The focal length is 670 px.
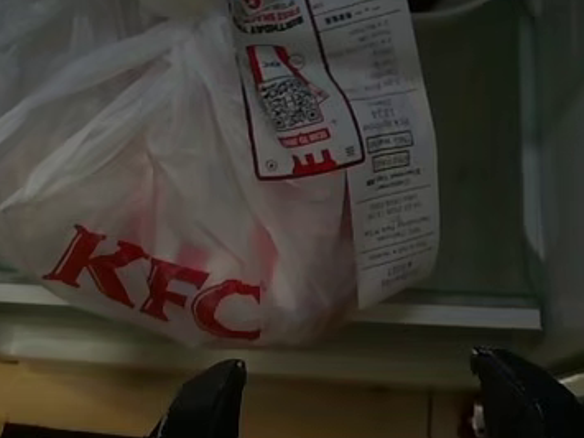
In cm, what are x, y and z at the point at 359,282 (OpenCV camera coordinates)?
(3.4, 3.2, 33.4)

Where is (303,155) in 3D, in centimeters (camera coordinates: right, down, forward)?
(0.5, -2.9, 31.0)

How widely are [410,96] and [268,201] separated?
0.305 ft

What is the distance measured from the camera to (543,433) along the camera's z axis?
0.265 feet

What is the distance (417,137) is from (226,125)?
9.8 cm

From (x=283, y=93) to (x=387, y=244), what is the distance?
3.65 inches

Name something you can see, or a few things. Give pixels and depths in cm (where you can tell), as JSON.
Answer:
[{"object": "glass shelf", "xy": [482, 310]}, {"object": "long receipt", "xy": [342, 104], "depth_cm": 32.3}]

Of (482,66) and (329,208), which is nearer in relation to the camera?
(329,208)

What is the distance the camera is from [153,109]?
0.30 metres

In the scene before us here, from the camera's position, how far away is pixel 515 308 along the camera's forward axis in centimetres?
38.8

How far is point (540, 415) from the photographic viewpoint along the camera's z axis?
84 millimetres

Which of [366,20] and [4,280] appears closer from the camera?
[366,20]

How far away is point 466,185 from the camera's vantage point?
0.42 m

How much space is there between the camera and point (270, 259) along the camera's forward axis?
0.31 metres

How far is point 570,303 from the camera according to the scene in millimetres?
348

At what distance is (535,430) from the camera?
83 millimetres

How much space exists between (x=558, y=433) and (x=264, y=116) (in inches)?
9.41

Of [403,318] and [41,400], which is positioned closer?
[403,318]
